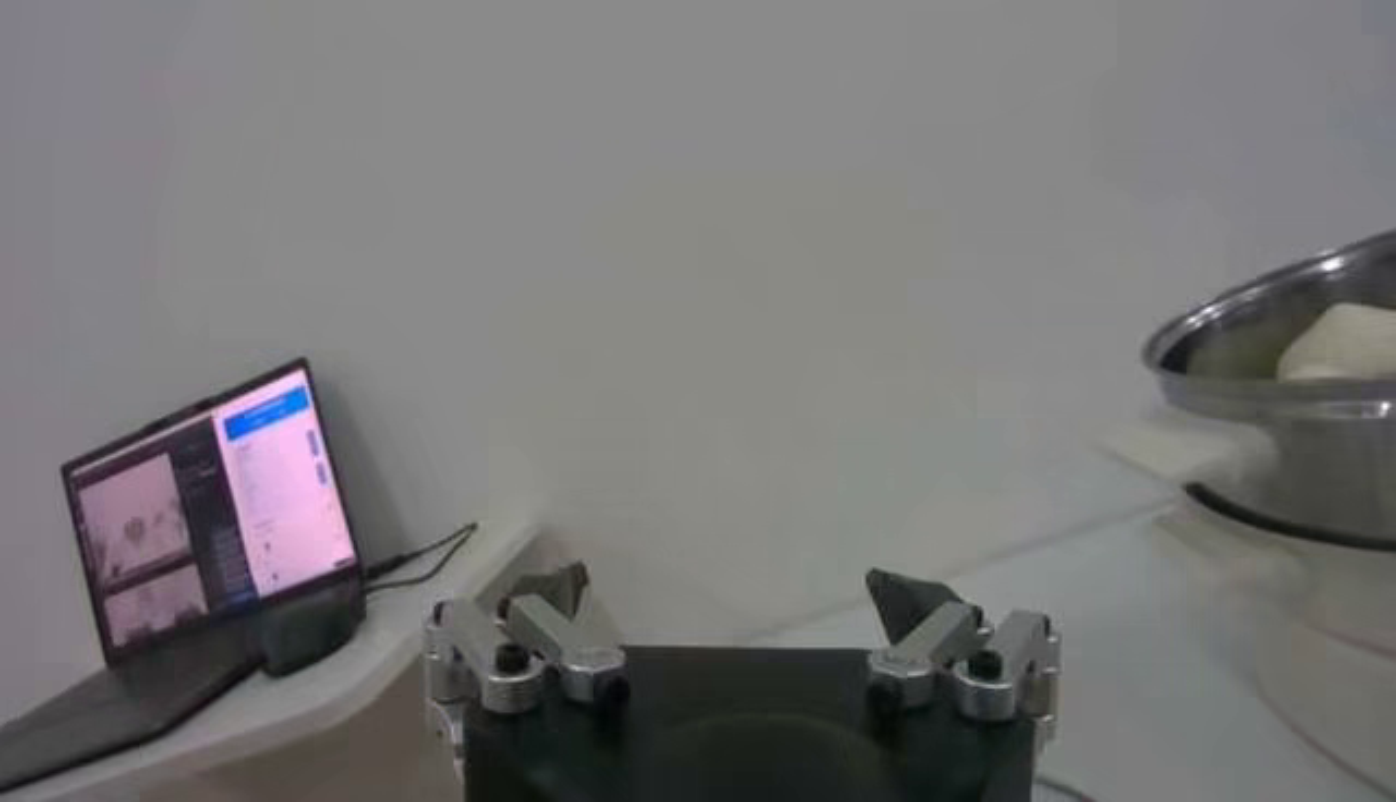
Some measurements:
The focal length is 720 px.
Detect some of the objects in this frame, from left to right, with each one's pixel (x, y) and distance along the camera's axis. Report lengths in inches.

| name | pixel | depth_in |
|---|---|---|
| black laptop | [225, 508] | 29.9 |
| metal bowl | [1333, 467] | 11.5 |
| white block | [1349, 338] | 15.5 |

